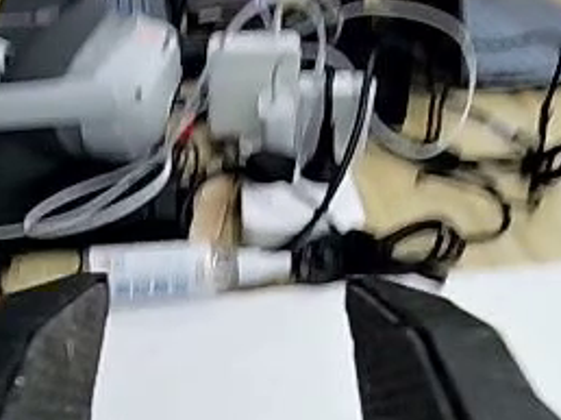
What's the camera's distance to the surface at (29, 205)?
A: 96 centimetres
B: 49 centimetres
B
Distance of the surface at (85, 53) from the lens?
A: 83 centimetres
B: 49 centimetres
B
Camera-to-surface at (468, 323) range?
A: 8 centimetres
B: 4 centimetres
A
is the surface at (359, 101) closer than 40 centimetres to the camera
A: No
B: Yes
A
